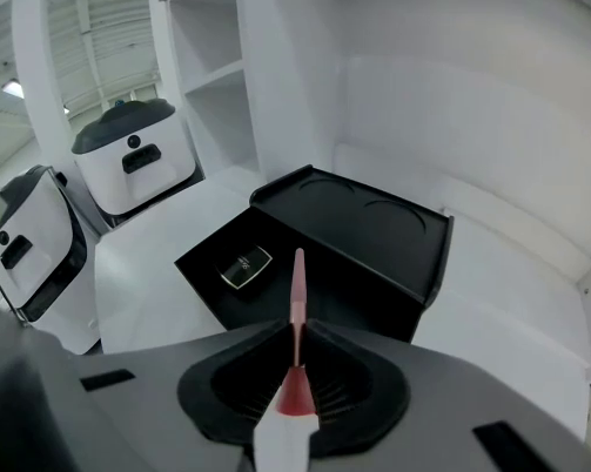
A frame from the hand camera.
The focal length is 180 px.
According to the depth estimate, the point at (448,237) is 15.8 centimetres from the camera.
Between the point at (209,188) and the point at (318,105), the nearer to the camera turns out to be the point at (318,105).
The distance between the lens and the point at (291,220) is 21.3 centimetres.
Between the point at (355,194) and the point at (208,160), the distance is 41.6 centimetres.
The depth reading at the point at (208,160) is 44.9 centimetres.
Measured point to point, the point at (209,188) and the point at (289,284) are 36.8 centimetres apart.
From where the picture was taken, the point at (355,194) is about 24.5 centimetres away.
